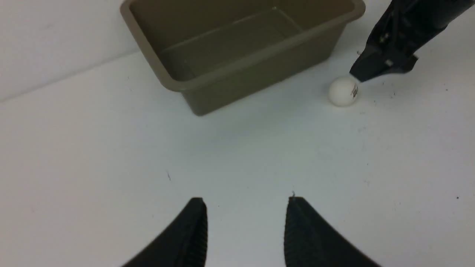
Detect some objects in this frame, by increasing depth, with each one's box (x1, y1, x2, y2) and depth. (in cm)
1. white ball: [328, 77, 358, 107], 46.6 cm
2. brown plastic bin: [121, 0, 365, 115], 55.4 cm

